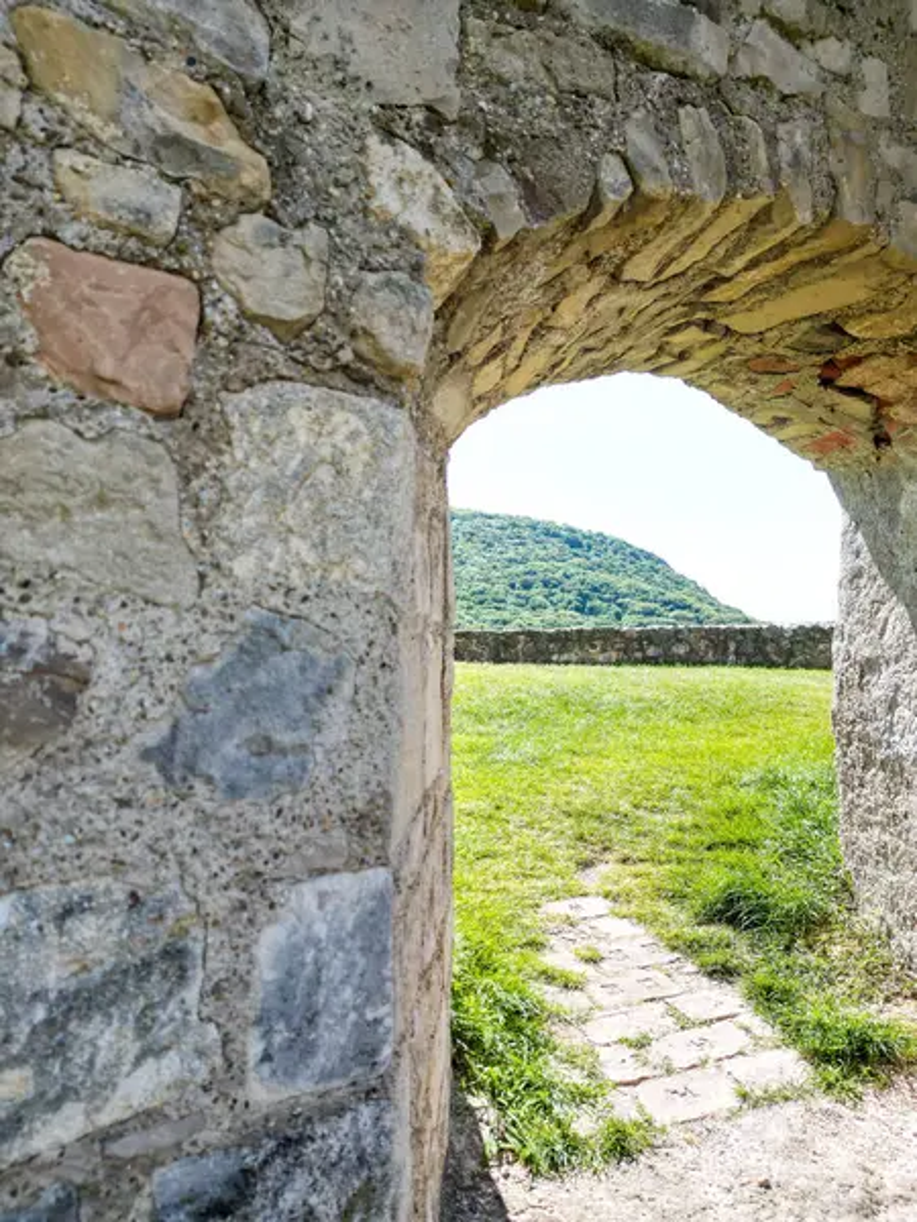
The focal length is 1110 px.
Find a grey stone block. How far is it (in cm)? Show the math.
Pixel: (325, 986)
Edges: (298, 1092), (353, 874)
Apparent size = sqrt((353 - 298)^2 + (1092 - 874)^2) = 225 px
Real size: about 37.8 cm
Depth = focal length * real size / apparent size = 1110 * 37.8 / 225 = 186.5 cm
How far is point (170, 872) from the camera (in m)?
1.76
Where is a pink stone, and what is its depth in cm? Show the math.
Pixel: (111, 324)
Edges: (17, 257), (188, 381)
Apparent size = sqrt((188 - 17)^2 + (381 - 257)^2) = 211 px
Real size: about 33.3 cm
Depth = focal length * real size / apparent size = 1110 * 33.3 / 211 = 175.2 cm
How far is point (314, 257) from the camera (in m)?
1.92
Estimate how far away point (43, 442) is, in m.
1.69
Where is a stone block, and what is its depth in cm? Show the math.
Pixel: (139, 104)
Edges: (13, 21), (270, 192)
Apparent size = sqrt((270 - 13)^2 + (192 - 21)^2) = 309 px
Real size: about 49.2 cm
Depth = focal length * real size / apparent size = 1110 * 49.2 / 309 = 176.7 cm
